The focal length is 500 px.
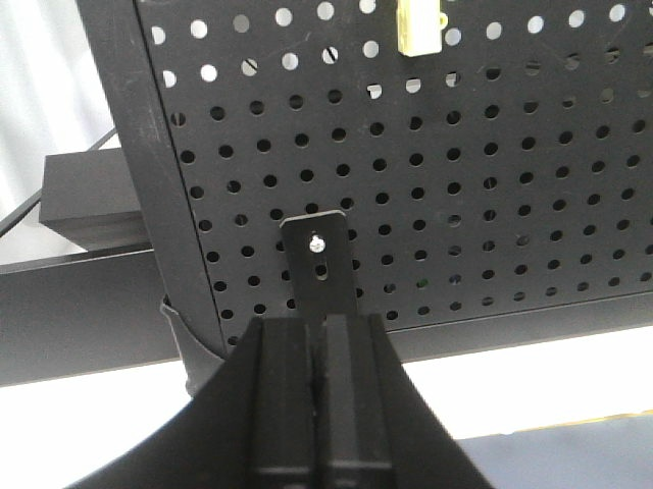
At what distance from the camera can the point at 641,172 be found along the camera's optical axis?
223 mm

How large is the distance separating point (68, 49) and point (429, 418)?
97.3 cm

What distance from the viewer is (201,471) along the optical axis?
0.218 feet

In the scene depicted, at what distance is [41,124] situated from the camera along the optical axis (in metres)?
0.939

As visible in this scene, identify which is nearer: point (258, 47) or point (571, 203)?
point (258, 47)

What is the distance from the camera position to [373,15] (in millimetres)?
188

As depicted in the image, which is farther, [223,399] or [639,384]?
[639,384]

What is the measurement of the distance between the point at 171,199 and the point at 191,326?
0.219 feet

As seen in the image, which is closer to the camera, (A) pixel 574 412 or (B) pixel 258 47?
(B) pixel 258 47

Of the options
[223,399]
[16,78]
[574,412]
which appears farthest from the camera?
[16,78]

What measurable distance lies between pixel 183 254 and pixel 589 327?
0.206 meters

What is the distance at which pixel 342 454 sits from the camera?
7.1cm

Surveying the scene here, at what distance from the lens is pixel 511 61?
200mm

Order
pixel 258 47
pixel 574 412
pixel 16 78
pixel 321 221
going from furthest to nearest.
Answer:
pixel 16 78, pixel 574 412, pixel 321 221, pixel 258 47

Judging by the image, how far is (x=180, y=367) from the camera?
0.288 metres

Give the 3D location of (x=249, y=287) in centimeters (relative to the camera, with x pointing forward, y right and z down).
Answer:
(23.7, -3.1, 3.1)

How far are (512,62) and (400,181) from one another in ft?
0.210

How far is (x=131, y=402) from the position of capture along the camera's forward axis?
0.270 metres

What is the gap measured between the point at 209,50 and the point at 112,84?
0.039 m

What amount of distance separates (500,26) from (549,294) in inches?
5.21

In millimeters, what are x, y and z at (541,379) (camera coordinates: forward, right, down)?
(252, 112, 78)

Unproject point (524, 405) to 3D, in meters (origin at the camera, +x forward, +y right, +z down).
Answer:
(0.248, 0.102, 0.090)

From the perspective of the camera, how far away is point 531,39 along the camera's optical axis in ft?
0.648
